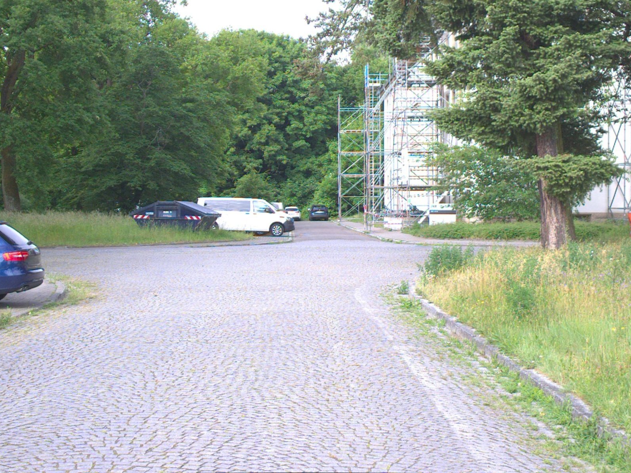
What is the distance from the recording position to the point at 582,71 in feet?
85.7

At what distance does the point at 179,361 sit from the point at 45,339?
11.7ft

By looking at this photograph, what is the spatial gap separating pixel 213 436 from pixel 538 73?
20.2 m

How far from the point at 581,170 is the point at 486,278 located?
653 centimetres

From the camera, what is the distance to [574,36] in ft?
90.1

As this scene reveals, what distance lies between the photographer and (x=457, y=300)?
20175 millimetres

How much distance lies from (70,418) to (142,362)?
359 cm

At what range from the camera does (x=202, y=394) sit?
1083cm

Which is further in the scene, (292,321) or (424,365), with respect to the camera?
(292,321)

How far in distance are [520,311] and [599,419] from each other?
527 cm

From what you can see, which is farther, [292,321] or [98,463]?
[292,321]

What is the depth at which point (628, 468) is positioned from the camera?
839cm

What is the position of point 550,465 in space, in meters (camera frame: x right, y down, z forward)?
(1.49, 1.44, 8.60)

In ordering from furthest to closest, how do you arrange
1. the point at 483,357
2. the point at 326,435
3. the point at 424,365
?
the point at 483,357 → the point at 424,365 → the point at 326,435

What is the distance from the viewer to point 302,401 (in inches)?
419

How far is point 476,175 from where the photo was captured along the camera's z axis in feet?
231

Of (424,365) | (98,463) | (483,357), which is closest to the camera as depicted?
(98,463)

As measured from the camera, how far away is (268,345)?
593 inches

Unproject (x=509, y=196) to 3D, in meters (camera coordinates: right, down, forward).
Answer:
(8.15, -1.67, 56.82)

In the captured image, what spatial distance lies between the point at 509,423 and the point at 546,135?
2024 centimetres

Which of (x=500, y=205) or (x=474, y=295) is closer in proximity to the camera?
(x=474, y=295)

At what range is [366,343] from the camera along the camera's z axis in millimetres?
15603

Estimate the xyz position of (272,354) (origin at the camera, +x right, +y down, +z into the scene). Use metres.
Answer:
(-0.45, 1.23, 14.17)
